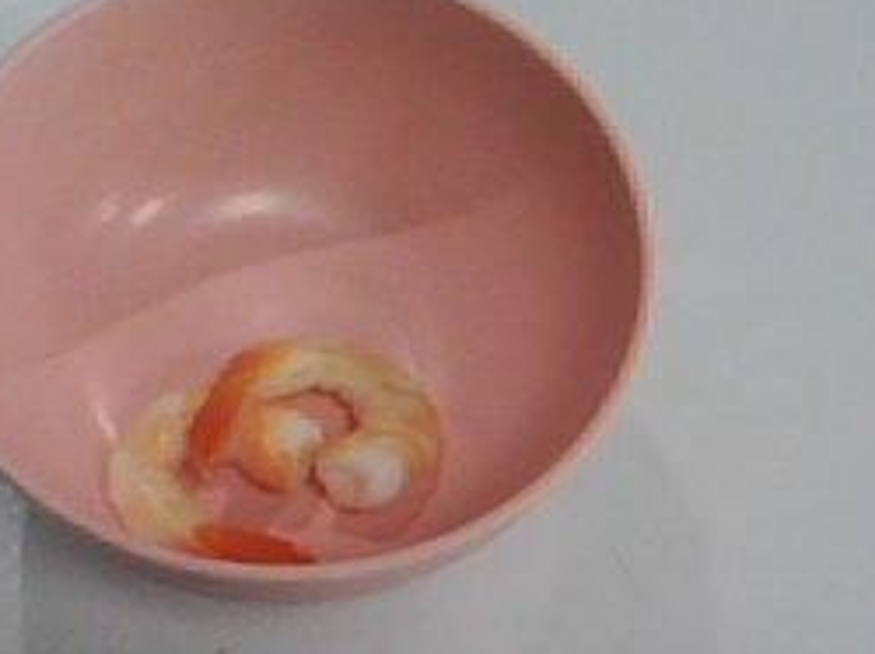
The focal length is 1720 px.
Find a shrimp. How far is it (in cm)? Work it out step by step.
Position in the image: (253, 428)
Endpoints: (203, 392), (442, 449)
Apparent size = sqrt((442 - 203)^2 + (449 - 392)^2) = 246 px
Real size: about 4.8 cm
Distance from the camera = focal length * real size / apparent size = 1720 * 4.8 / 246 = 33.6 cm
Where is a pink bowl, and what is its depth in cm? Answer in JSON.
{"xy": [239, 152], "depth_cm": 36.1}
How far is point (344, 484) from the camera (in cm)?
32.8
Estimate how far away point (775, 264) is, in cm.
37.9
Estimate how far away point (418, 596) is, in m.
0.339
